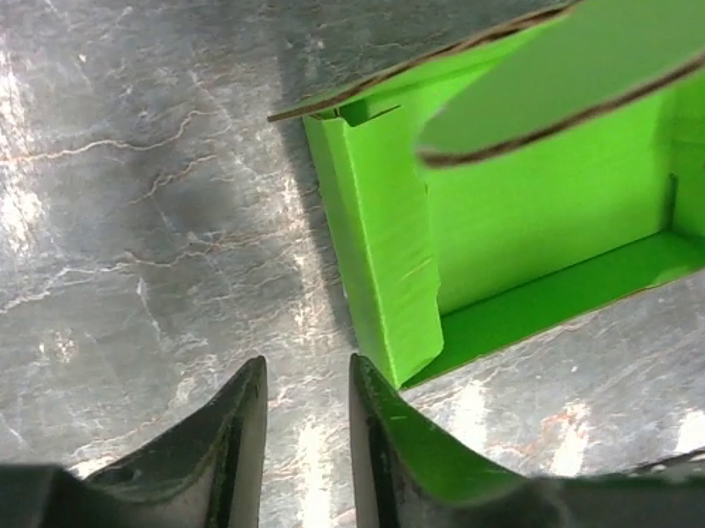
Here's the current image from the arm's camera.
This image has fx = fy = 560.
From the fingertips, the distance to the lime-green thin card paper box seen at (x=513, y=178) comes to 9 centimetres.
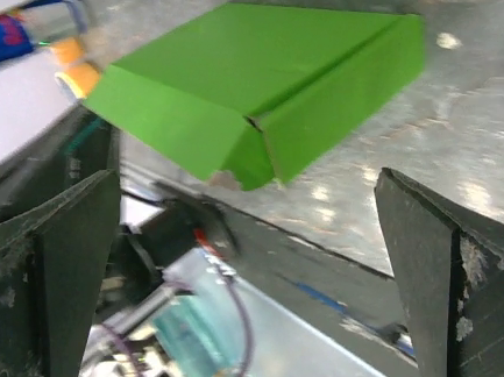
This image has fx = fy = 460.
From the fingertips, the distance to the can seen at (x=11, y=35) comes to 39 centimetres.
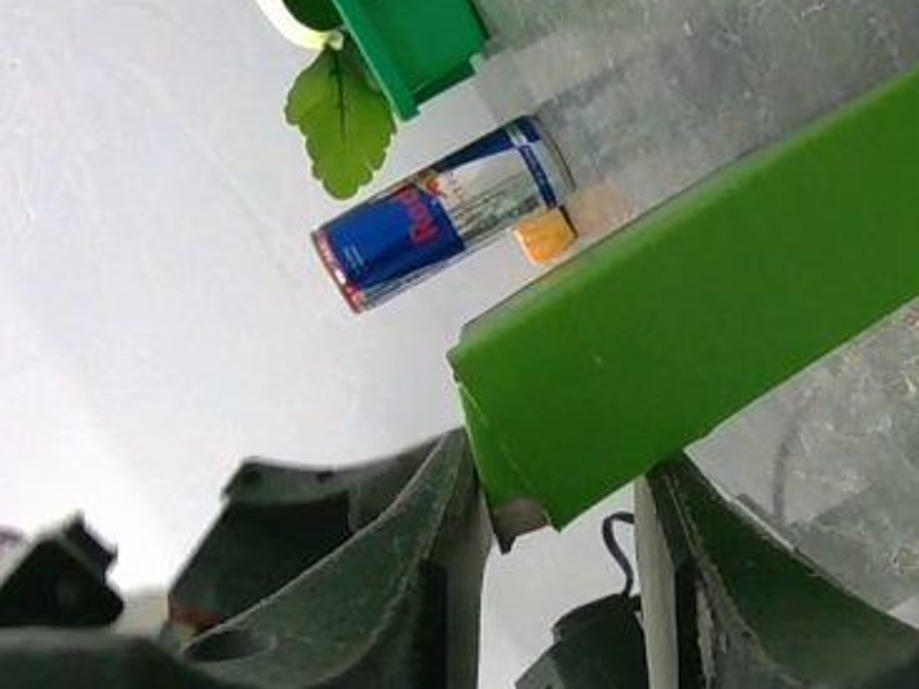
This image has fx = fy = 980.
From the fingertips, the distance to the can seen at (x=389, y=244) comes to 37 centimetres.
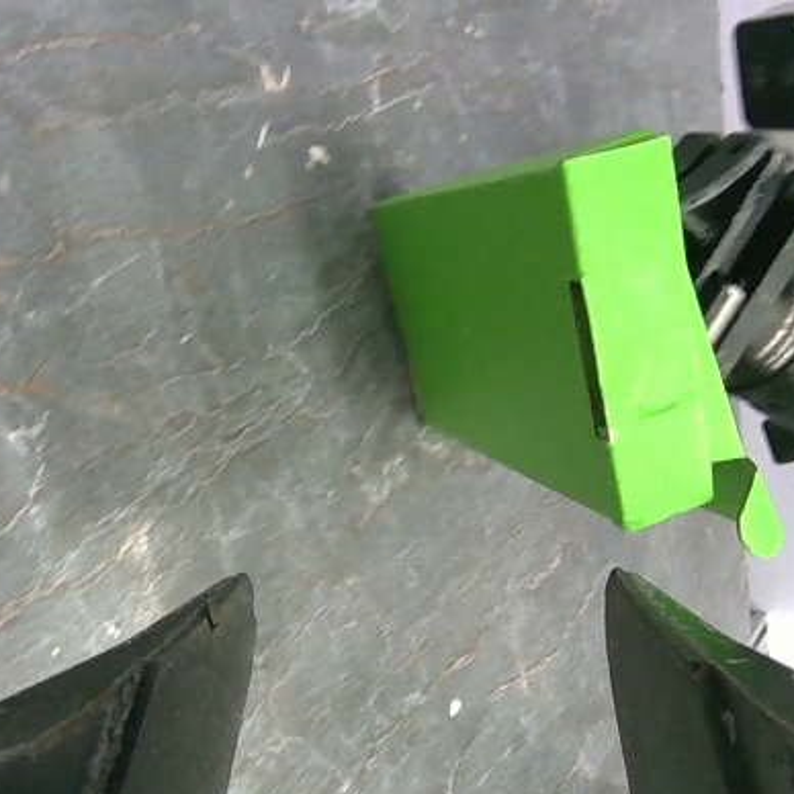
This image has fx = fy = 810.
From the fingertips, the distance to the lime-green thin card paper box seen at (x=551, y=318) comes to 8 centimetres.
